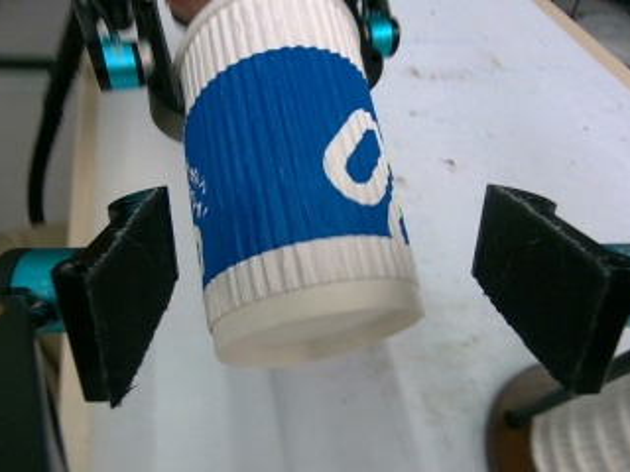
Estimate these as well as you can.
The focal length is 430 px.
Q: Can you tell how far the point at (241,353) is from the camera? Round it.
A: It's about 11 cm away.
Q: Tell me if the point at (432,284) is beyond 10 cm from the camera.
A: Yes.
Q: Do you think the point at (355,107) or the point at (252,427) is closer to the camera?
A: Pretty sure it's the point at (355,107).
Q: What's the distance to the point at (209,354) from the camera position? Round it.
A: Estimated at 22 cm.
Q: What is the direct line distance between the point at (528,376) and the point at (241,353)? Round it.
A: Around 18 cm.
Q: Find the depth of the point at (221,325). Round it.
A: I'd say 10 cm.
